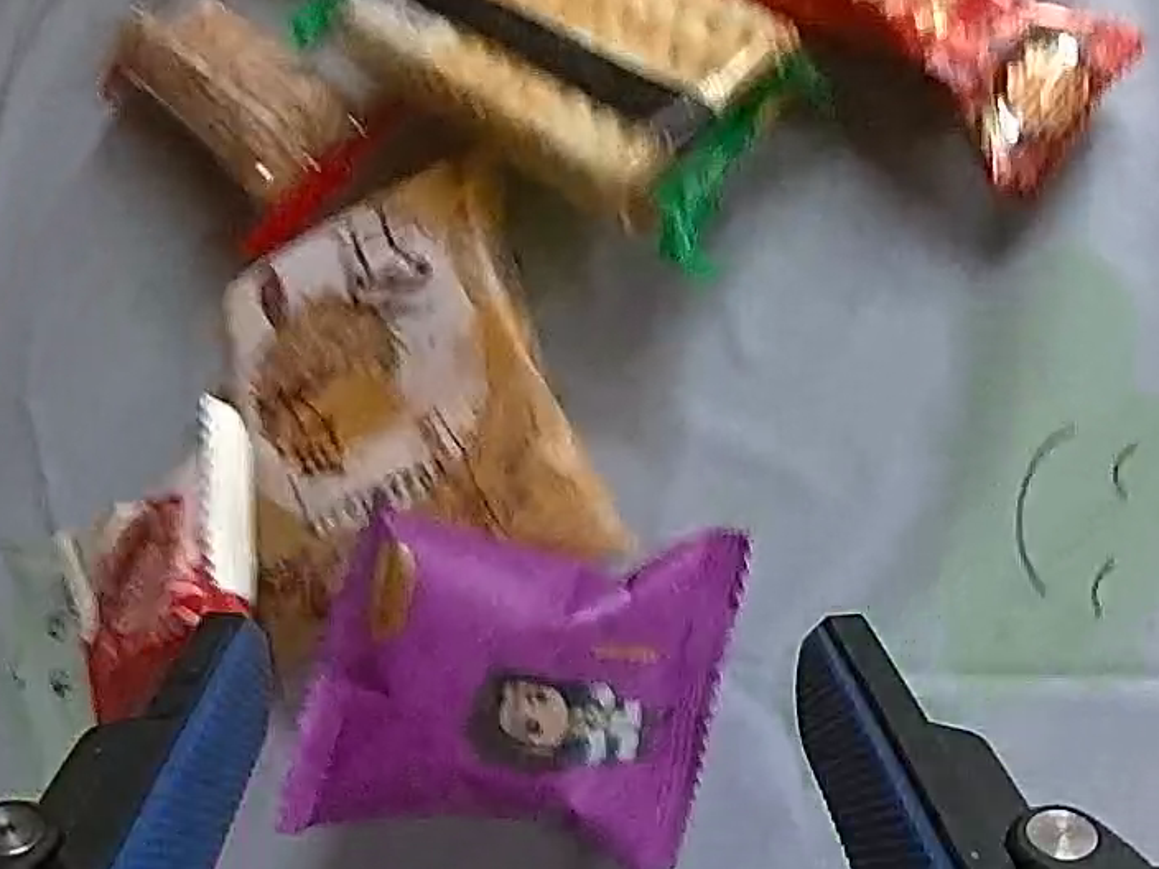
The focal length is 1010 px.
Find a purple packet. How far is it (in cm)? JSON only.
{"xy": [488, 677], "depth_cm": 13.5}
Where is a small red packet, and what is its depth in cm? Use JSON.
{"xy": [168, 558], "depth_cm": 16.8}
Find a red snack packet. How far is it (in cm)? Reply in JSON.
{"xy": [1028, 68], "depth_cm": 14.2}
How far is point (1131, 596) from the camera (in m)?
0.125
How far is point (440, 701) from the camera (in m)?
0.136
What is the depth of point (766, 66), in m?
0.158
